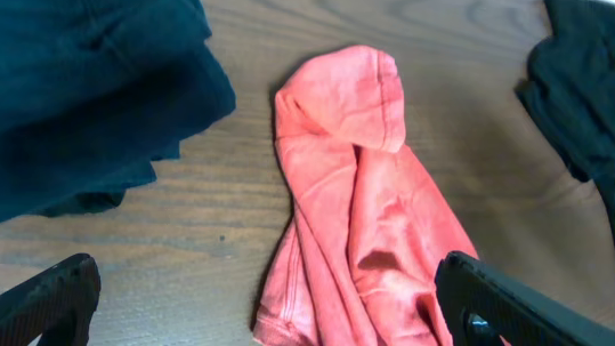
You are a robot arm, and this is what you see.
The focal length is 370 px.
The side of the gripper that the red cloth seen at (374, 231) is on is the right.
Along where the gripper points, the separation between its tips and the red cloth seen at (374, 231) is 18 centimeters.
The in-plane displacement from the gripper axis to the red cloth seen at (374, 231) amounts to 9 centimeters to the right and 13 centimeters down.
